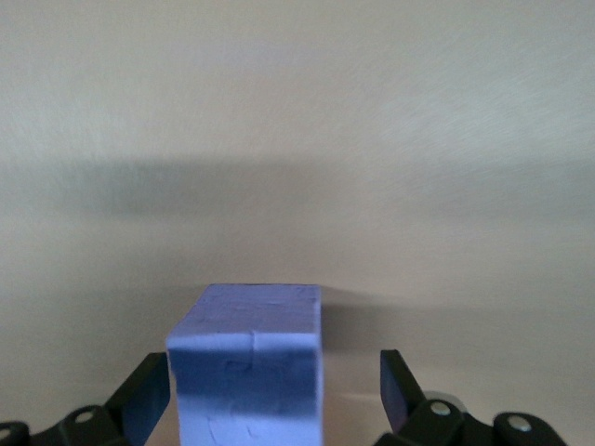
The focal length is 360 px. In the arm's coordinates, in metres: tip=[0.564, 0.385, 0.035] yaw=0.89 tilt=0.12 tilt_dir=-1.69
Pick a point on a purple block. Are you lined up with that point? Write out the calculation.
Purple block: at (249, 373)
Where the gripper would land: (276, 355)
Gap right in the picture ≈ -0.006 m
Gap up in the picture ≈ 0.008 m, after correcting for the viewing angle (in raw pixels, the point is below the landing spot)
Picture right, in the arm's axes = (cos(yaw), sin(yaw)) = (cos(0.89), sin(0.89)) = (0.629, 0.777)
Picture up, in the arm's axes = (-sin(yaw), cos(yaw)) = (-0.777, 0.629)
Move = gap right × picture right + gap up × picture up = -0.006 × (0.629, 0.777) + 0.008 × (-0.777, 0.629) = (-0.010, 0.000) m
Target = tip + move = (0.564, 0.385) + (-0.010, 0.000) = (0.554, 0.385) m
Length of the move = √((-0.010)² + 0.000²) = 0.010 m
Lined up (within 0.02 m)? 0.010 < 0.02, so yes
